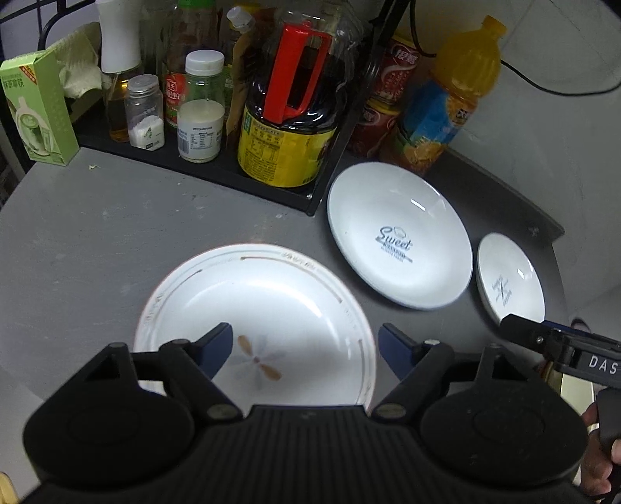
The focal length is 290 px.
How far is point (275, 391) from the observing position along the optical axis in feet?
0.749

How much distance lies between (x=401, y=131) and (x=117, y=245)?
0.378 meters

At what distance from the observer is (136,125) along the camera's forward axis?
27.0 centimetres

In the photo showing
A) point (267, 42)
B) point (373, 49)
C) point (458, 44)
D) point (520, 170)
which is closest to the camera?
point (373, 49)

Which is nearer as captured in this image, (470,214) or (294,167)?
(294,167)

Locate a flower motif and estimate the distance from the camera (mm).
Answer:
(257, 360), 238 mm

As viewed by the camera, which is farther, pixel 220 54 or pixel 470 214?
pixel 470 214

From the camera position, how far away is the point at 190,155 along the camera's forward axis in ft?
0.994

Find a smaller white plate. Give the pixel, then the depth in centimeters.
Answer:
(508, 279), 38.0 centimeters

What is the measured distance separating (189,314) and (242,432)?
20.0 centimetres

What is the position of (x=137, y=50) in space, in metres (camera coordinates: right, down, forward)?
(-0.191, -0.236, 0.222)

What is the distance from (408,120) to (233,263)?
0.290 metres

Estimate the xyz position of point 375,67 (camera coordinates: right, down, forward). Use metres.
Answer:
(0.054, -0.149, 0.185)

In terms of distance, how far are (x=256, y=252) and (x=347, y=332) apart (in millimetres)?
109

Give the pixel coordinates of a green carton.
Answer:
(35,112)

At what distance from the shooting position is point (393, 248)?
1.112ft

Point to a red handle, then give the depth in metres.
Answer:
(279, 90), 0.213 metres

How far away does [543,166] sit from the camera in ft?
1.269

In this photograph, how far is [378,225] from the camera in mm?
349

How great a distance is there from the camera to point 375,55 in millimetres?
185

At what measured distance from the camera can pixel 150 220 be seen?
0.911 ft

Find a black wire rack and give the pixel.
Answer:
[217, 170]
